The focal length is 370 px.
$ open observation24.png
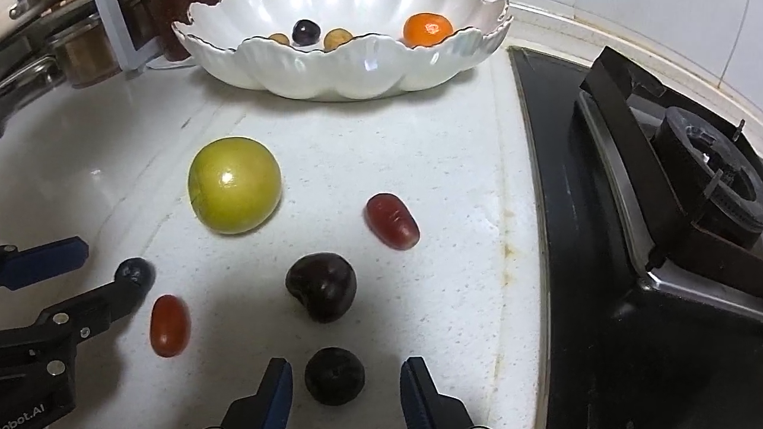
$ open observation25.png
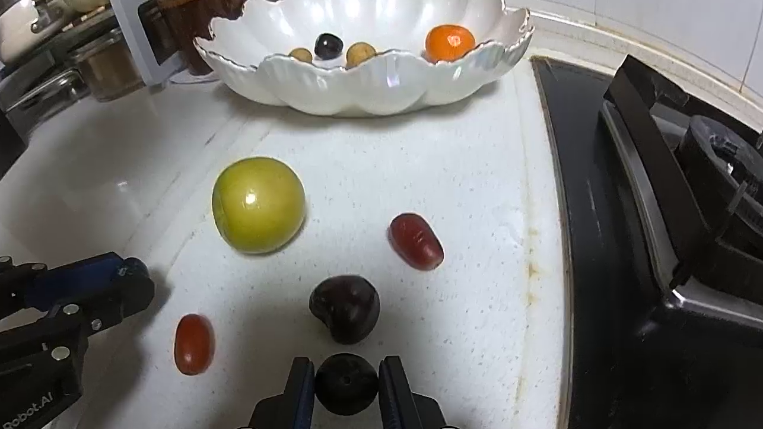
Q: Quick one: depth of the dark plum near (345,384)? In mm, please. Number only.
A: 120
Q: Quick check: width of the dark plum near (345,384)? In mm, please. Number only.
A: 23
